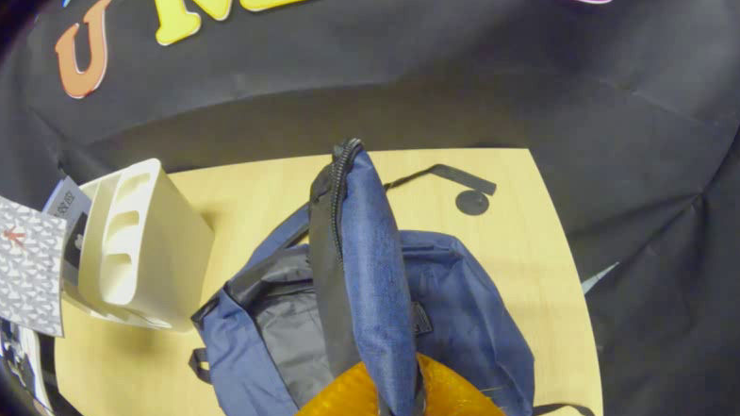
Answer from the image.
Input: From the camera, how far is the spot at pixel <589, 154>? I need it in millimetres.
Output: 485 millimetres
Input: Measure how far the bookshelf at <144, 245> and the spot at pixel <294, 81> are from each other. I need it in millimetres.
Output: 353 millimetres
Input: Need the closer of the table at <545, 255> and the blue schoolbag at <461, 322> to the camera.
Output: The blue schoolbag
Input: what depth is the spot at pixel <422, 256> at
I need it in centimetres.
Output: 38.5 centimetres
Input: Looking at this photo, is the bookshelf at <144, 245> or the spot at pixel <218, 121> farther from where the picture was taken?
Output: The spot at pixel <218, 121>
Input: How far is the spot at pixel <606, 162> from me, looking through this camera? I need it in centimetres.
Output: 47.9 centimetres
